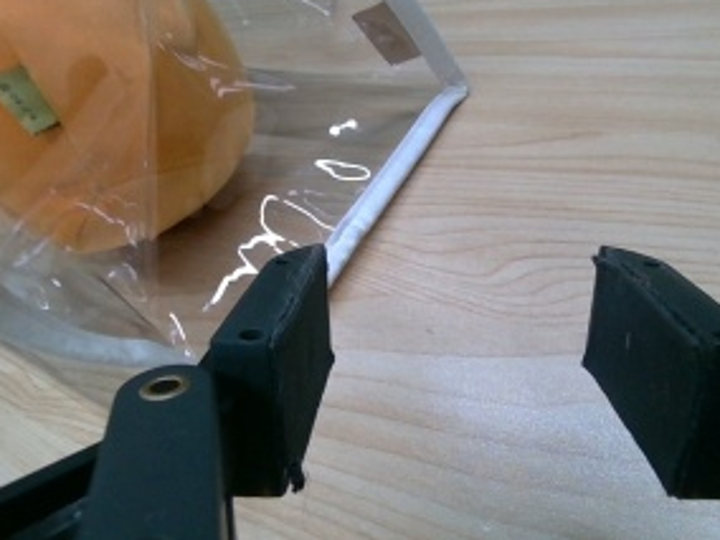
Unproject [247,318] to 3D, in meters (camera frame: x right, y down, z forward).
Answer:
(-0.016, 0.007, 0.081)

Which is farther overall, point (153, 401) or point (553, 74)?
point (553, 74)

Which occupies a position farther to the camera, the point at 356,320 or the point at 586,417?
the point at 356,320

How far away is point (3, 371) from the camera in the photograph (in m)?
0.242

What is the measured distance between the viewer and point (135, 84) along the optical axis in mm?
183

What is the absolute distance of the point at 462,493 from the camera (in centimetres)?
14.5

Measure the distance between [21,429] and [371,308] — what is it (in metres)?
0.138

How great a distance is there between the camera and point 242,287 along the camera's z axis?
0.730ft

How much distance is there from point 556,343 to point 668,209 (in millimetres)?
65

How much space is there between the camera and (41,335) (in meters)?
0.135

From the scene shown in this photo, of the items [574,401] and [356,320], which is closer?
[574,401]

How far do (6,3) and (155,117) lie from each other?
0.048 metres

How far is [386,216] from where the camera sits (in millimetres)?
223

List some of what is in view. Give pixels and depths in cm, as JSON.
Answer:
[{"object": "toy", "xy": [69, 107], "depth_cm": 17.7}]

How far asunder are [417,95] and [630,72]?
98mm

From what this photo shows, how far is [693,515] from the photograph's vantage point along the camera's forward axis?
4.83 inches

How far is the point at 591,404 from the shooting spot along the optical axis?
14.8cm

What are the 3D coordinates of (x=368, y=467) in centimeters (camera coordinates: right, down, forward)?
(0.3, 5.7, 15.9)
